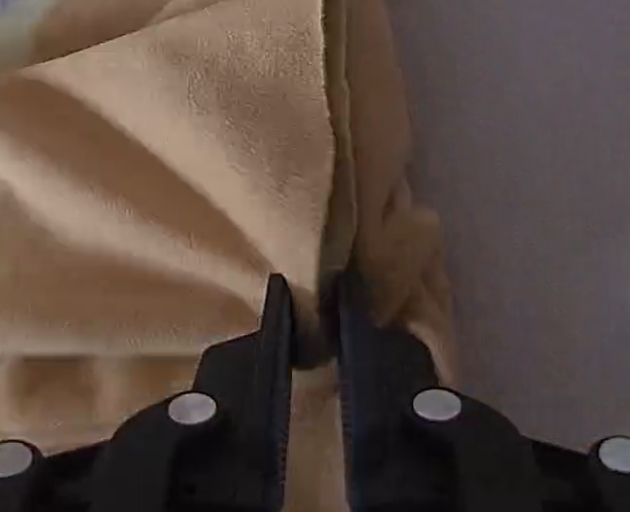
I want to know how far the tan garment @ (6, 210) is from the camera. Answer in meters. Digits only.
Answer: 0.178
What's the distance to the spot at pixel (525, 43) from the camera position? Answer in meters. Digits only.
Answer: 0.167
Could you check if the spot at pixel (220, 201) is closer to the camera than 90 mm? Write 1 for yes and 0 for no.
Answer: 0
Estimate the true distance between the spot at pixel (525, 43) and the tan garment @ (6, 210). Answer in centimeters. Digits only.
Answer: 17.4
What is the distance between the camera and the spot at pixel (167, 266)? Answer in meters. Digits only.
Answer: 0.153
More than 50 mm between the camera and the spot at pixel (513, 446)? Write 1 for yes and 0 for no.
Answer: 1
